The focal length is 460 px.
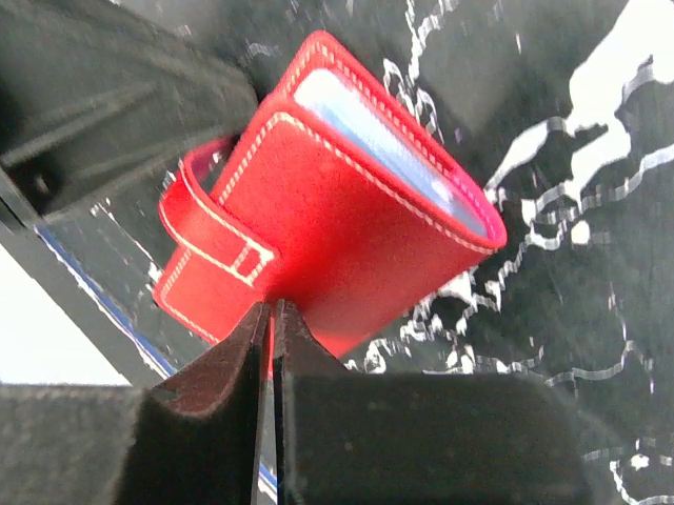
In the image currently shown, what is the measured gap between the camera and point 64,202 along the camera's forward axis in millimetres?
133

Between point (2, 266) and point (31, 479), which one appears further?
point (2, 266)

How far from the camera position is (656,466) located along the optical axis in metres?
0.141

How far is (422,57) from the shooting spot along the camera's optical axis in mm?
129

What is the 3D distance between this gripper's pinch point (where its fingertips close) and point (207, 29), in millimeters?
103

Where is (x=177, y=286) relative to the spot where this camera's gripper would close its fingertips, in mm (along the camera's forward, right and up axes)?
(6, -34, 7)

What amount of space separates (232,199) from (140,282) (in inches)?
6.05

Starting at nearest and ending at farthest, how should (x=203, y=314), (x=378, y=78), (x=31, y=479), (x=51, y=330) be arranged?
(x=31, y=479) → (x=378, y=78) → (x=203, y=314) → (x=51, y=330)

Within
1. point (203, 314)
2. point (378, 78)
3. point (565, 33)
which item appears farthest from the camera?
point (203, 314)

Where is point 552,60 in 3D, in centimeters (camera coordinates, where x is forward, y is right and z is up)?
(11.4, 5.1, 4.6)

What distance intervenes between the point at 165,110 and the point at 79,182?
0.035 m

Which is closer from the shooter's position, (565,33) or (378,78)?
(565,33)

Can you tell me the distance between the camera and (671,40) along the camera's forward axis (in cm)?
10.3

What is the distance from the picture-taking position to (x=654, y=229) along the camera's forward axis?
0.118 metres

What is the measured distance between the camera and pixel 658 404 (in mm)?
133

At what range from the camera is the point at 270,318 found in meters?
0.133

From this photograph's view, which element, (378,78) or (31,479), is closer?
(31,479)

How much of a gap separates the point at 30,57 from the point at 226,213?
0.064 meters

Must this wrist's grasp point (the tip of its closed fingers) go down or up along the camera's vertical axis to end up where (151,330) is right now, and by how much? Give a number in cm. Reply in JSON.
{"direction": "down", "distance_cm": 2.8}

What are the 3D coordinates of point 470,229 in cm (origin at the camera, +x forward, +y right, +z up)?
(12.3, 3.4, 0.6)

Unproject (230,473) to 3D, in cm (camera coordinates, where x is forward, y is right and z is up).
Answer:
(7.1, -1.7, -3.6)

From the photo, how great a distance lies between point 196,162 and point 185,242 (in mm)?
26

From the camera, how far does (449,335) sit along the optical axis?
0.159m

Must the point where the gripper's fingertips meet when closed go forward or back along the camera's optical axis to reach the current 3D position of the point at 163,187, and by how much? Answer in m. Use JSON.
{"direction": "forward", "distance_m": 0.058}

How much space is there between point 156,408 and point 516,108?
11.6 cm

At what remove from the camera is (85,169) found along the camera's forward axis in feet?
0.445

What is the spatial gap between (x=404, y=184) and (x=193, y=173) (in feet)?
0.213
